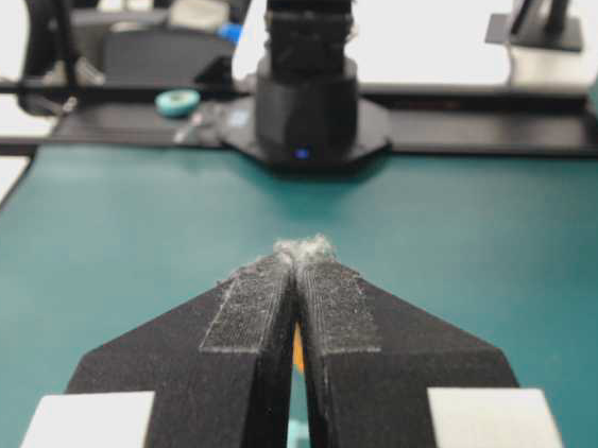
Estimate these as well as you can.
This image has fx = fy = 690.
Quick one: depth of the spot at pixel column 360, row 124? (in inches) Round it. Looks like 35 in.
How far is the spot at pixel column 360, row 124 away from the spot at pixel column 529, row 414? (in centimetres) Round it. Straight line: 83 cm.
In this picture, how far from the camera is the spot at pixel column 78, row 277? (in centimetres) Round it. The camera is 63 cm from the spot at pixel column 78, row 277.
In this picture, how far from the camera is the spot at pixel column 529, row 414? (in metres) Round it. It's about 0.08 m away.
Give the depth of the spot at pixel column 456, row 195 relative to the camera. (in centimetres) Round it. Its depth is about 79 cm.
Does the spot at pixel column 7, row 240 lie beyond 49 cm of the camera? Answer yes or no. yes
